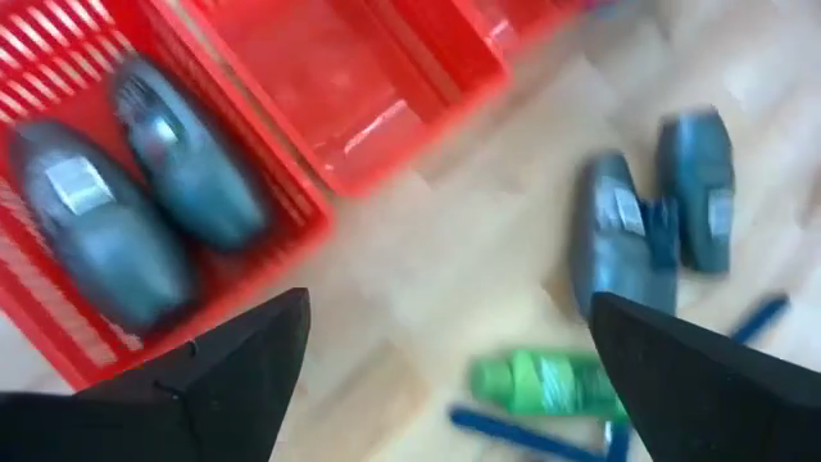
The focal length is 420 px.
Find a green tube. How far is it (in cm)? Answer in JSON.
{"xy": [548, 384], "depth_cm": 22.5}
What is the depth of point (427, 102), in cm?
25.6
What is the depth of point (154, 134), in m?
0.179
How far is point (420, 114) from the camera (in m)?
0.254
